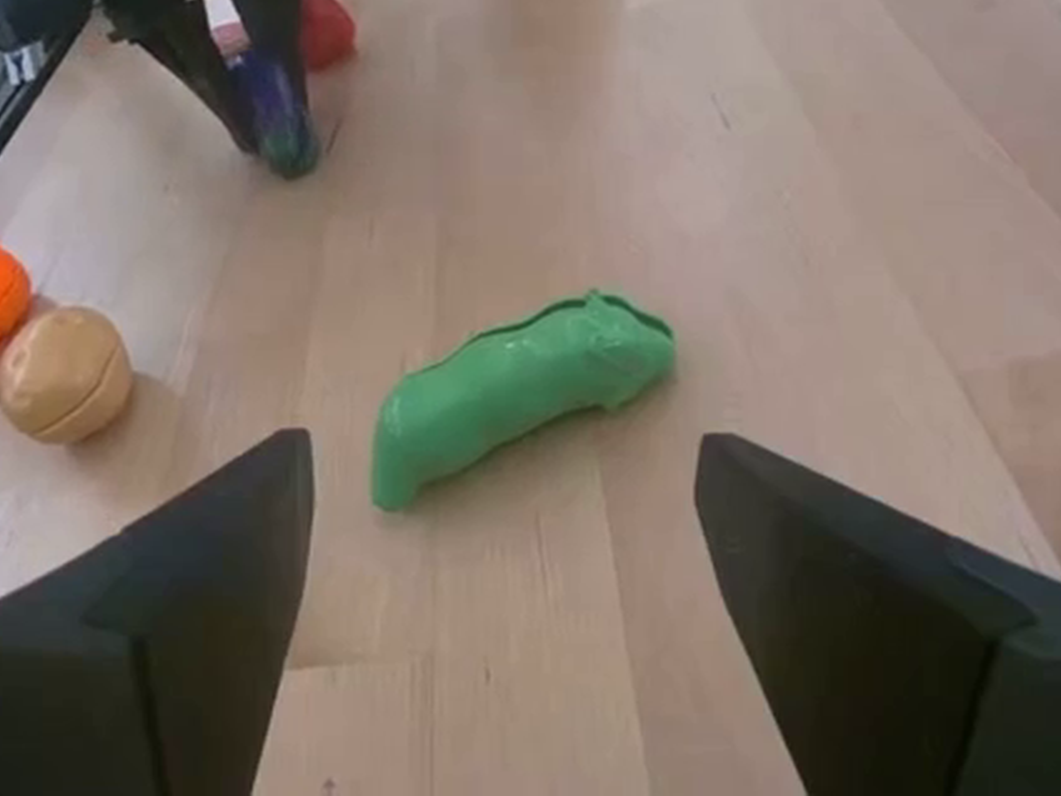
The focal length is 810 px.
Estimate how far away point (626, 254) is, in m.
0.277
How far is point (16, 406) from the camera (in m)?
0.270
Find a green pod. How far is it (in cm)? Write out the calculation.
Location: (551, 366)
Opposite edges: (373, 452), (658, 319)
Span in the image = sqrt((658 - 373)^2 + (452 - 319)^2) = 315 px
Physical span: about 9.0 cm
Distance = focal length * physical span / span in the image = 810 * 9.0 / 315 = 23.1 cm
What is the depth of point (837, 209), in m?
0.261
